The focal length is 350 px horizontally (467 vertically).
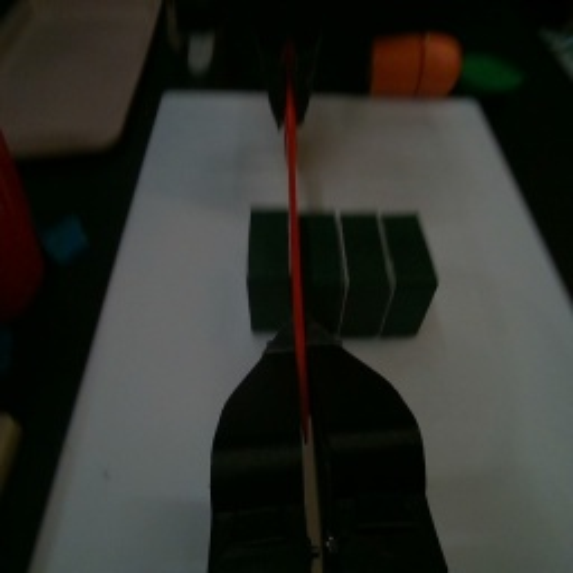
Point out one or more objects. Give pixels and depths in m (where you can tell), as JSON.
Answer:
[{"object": "roll", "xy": [359, 274], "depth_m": 0.159}, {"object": "thin blade", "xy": [292, 224]}]

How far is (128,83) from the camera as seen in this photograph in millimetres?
298

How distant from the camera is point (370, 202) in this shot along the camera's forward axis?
0.240 meters

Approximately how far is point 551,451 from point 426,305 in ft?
0.249

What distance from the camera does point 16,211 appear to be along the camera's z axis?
0.563ft

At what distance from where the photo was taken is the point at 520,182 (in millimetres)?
254

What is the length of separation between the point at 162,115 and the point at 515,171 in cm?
28.1

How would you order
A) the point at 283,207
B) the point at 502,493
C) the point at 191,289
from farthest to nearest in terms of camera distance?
1. the point at 283,207
2. the point at 191,289
3. the point at 502,493

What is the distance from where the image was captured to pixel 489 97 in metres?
0.305

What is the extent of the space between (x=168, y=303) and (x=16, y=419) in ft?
0.265

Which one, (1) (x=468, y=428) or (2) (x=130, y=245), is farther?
(2) (x=130, y=245)

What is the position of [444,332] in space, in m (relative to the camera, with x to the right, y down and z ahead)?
(0.086, 0.019, 0.190)

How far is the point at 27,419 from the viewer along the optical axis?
16.3 cm

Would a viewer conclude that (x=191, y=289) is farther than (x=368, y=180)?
No

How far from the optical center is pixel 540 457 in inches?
6.24

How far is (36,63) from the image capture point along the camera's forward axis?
0.316 meters

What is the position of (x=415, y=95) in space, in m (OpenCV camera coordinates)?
(0.111, -0.126, 0.301)

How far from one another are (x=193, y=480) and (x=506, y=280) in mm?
196
